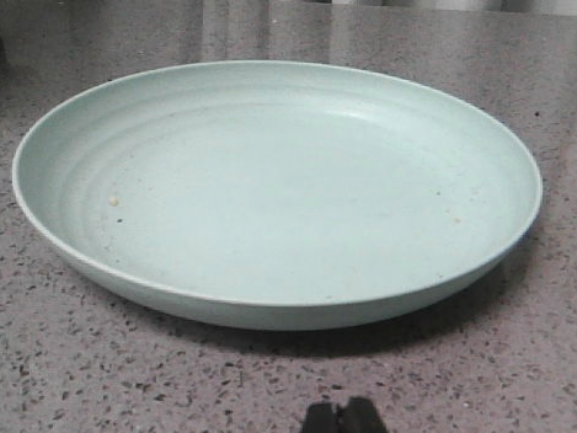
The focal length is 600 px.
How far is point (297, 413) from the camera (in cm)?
17.2
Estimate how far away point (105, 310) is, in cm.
20.0
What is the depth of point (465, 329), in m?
0.206
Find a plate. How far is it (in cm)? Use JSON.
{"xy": [267, 196], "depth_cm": 25.9}
